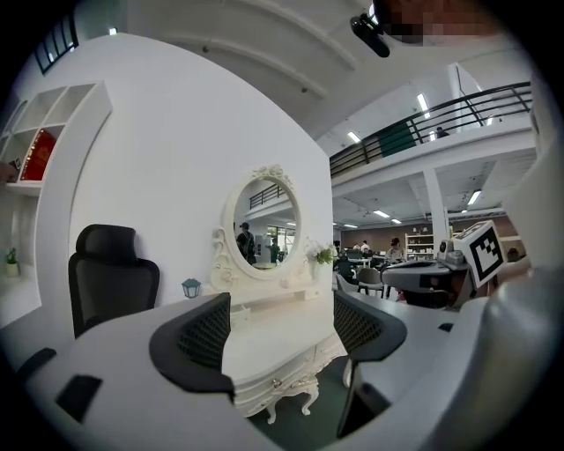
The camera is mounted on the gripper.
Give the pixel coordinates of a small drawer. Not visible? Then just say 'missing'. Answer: x=240, y=311
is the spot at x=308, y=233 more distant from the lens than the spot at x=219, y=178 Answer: yep
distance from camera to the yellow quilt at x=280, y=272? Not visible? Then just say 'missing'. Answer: missing
